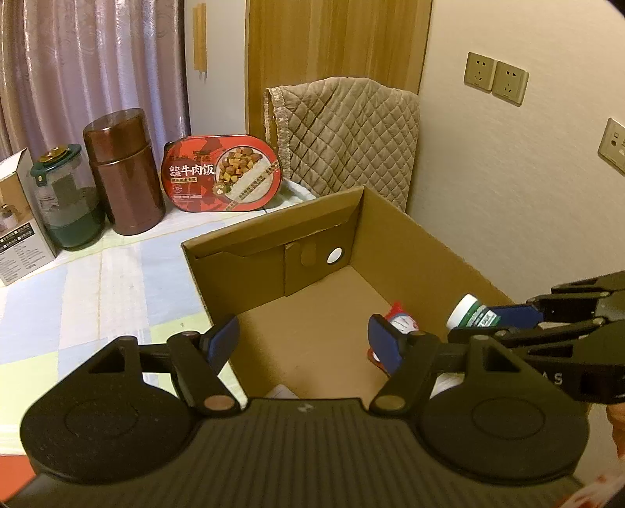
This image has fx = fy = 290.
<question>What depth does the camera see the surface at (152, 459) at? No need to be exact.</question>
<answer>0.04 meters</answer>
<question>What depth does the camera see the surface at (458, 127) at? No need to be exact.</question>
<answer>0.64 meters</answer>
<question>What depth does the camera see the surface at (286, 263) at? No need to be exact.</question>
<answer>0.32 meters</answer>
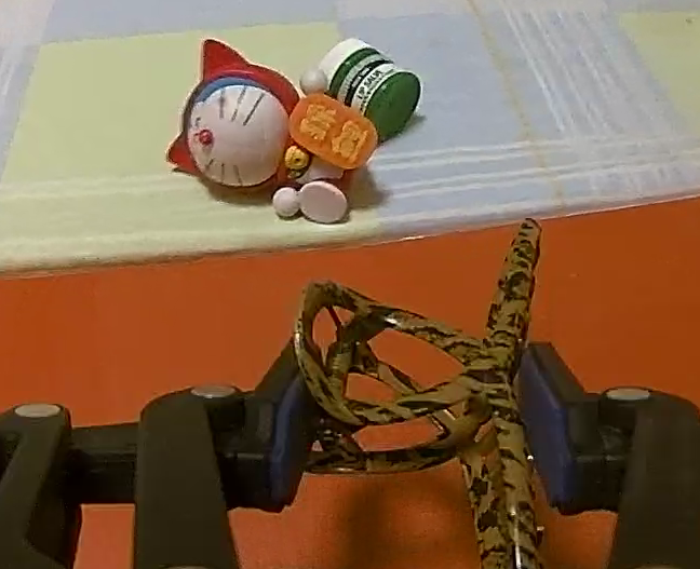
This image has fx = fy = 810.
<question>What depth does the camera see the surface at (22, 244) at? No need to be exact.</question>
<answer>0.28 meters</answer>
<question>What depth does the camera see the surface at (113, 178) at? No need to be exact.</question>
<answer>0.30 meters</answer>
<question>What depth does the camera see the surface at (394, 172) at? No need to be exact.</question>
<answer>0.31 meters</answer>
